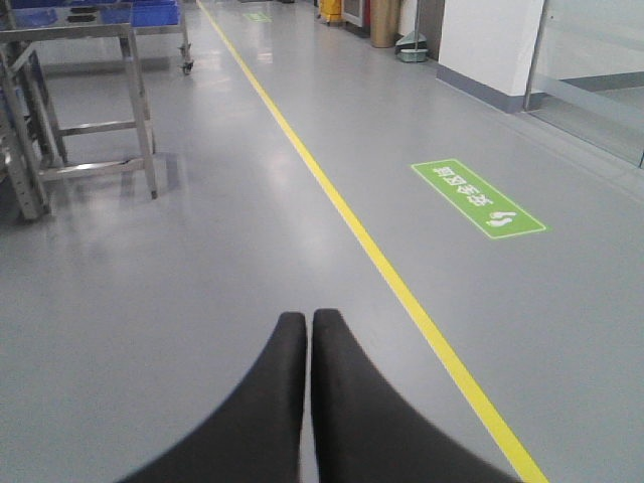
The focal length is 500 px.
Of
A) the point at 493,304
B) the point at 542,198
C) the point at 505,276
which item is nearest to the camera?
the point at 493,304

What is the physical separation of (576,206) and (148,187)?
1.950 m

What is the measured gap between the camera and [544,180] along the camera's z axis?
240.6cm

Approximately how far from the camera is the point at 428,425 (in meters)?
0.072

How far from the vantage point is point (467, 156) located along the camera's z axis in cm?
267.2

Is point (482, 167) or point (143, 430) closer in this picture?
point (143, 430)

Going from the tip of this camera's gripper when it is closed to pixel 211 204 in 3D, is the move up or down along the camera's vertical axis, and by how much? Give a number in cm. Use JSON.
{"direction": "up", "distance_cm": 9.7}

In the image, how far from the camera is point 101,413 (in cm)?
127.7

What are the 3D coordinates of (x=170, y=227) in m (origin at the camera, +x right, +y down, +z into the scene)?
(-0.584, 0.034, 2.070)

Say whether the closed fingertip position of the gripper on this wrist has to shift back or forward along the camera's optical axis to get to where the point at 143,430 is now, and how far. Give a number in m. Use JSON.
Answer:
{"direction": "forward", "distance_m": 1.108}

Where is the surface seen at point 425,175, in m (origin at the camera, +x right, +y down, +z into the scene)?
(0.567, -0.220, 2.470)

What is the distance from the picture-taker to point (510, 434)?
3.941 feet

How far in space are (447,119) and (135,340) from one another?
2410 mm

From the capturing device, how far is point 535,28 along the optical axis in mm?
3032

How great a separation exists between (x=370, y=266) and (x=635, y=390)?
0.851 m

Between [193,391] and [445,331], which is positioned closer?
[193,391]

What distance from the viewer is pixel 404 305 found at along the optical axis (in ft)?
5.298

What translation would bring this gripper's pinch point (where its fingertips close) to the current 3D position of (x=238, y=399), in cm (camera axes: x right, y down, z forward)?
(-1.2, -0.2, -4.1)

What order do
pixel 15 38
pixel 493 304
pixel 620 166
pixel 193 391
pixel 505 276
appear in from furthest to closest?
pixel 620 166
pixel 15 38
pixel 505 276
pixel 493 304
pixel 193 391

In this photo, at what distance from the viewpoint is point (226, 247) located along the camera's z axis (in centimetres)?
192.9

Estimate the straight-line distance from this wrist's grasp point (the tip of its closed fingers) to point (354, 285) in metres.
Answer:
1.608

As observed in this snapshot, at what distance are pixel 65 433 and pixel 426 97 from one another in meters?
3.119

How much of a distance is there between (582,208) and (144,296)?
182.8 centimetres

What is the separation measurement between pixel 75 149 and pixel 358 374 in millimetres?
3076

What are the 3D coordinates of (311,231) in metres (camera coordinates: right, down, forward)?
(0.002, 0.050, 2.016)

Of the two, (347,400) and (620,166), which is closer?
(347,400)

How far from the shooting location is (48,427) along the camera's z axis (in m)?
1.244
